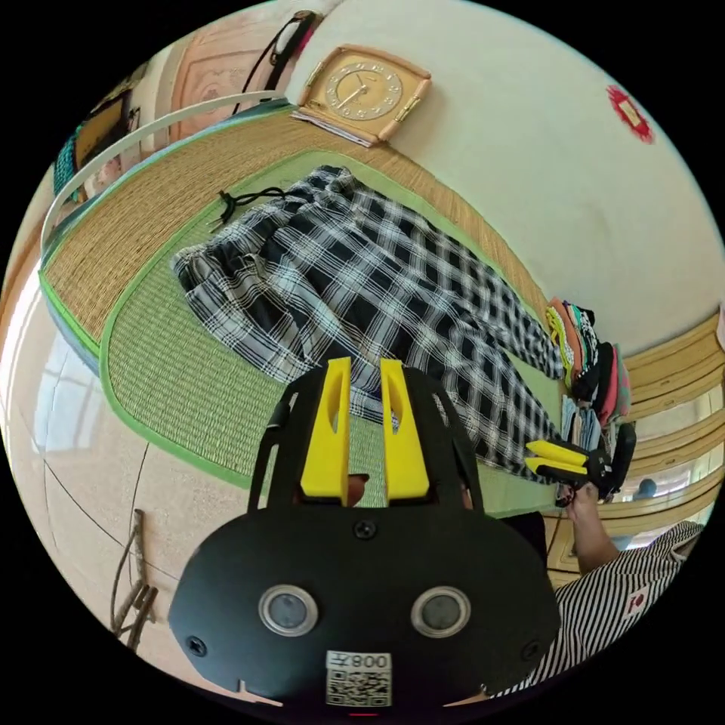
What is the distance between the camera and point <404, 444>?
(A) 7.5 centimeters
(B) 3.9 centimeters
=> (A)
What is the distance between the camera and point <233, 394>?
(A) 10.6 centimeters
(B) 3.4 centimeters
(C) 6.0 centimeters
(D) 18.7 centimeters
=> (D)
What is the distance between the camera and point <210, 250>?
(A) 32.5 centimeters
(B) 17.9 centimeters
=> (B)
